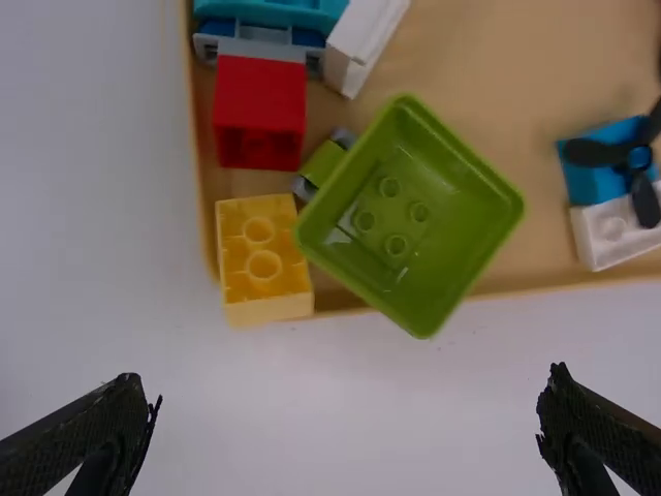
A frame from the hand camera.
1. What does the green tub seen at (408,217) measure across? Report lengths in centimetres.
It's about 6.3 centimetres across.
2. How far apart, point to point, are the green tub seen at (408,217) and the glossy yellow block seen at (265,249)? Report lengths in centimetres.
Straight line: 5.9 centimetres.
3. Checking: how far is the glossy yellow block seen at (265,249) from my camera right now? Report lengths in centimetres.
The glossy yellow block seen at (265,249) sits about 15.3 centimetres away.
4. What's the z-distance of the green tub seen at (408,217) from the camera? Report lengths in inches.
About 6.5 inches from the camera.
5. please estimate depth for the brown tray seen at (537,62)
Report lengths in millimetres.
Close to 190 millimetres.
